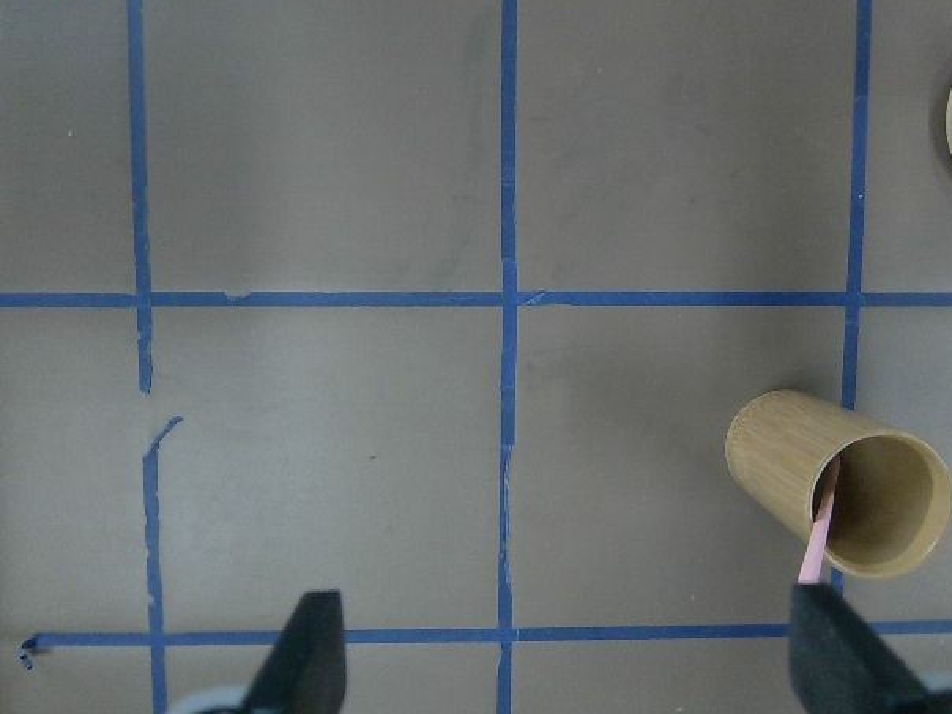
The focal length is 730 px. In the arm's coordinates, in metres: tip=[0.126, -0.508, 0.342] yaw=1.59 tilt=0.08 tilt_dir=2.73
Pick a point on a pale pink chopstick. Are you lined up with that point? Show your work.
Pale pink chopstick: at (810, 569)
Going straight down, the gripper lands at: (510, 404)
Gap right in the picture ≈ 0.131 m
Gap up in the picture ≈ -0.060 m
Picture right, in the arm's axes = (cos(yaw), sin(yaw)) = (cos(1.59), sin(1.59)) = (-0.019, 1.000)
Picture up, in the arm's axes = (-sin(yaw), cos(yaw)) = (-1.000, -0.019)
Move = gap right · picture right + gap up · picture up = 0.131 · (-0.019, 1.000) + (-0.060) · (-1.000, -0.019) = (0.058, 0.132) m
Goal = tip + move = (0.126, -0.508) + (0.058, 0.132) = (0.184, -0.376) m
Length of the move = √(0.058² + 0.132²) = 0.144 m
Lined up (within 0.02 m)? 0.144 ≥ 0.02, so no
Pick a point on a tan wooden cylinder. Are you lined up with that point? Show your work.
Tan wooden cylinder: at (894, 486)
Going straight down, the gripper lands at: (510, 404)
Gap right in the picture ≈ 0.221 m
Gap up in the picture ≈ -0.045 m
Picture right, in the arm's axes = (cos(yaw), sin(yaw)) = (cos(1.59), sin(1.59)) = (-0.019, 1.000)
Picture up, in the arm's axes = (-sin(yaw), cos(yaw)) = (-1.000, -0.019)
Move = gap right · picture right + gap up · picture up = 0.221 · (-0.019, 1.000) + (-0.045) · (-1.000, -0.019) = (0.041, 0.222) m
Goal = tip + move = (0.126, -0.508) + (0.041, 0.222) = (0.167, -0.286) m
Length of the move = √(0.041² + 0.222²) = 0.226 m
Lined up (within 0.02 m)? 0.226 ≥ 0.02, so no
